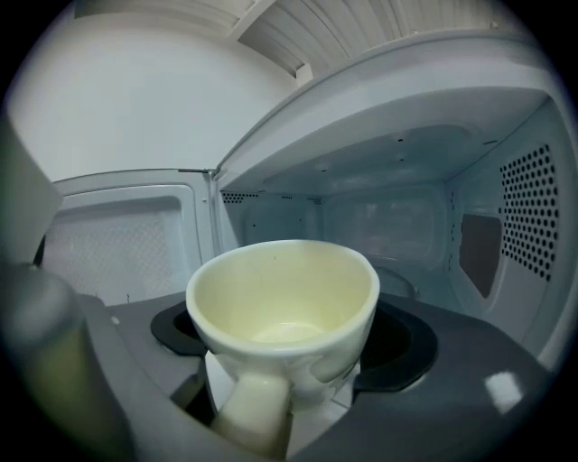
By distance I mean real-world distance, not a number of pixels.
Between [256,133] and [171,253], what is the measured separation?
171mm

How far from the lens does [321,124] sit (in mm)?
56

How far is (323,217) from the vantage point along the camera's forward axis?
0.36 meters

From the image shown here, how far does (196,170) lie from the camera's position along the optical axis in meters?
0.15

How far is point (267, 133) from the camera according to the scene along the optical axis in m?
0.08

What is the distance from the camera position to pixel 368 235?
0.29 metres

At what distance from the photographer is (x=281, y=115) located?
0.234ft

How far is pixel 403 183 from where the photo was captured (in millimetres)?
205

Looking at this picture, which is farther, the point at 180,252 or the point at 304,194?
the point at 304,194

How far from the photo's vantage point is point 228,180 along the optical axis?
0.14m

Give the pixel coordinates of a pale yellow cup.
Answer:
(284,311)

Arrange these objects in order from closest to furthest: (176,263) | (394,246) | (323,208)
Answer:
(176,263) → (394,246) → (323,208)

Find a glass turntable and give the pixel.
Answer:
(396, 282)

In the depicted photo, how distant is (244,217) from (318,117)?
169mm

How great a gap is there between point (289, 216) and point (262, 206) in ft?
0.25

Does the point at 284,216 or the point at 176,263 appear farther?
the point at 284,216

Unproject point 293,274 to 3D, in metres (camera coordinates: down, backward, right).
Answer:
(0.040, -0.113, 0.004)

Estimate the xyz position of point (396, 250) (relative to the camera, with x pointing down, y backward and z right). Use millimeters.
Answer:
(48, -241, 226)

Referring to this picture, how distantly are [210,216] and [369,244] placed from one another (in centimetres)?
31.7
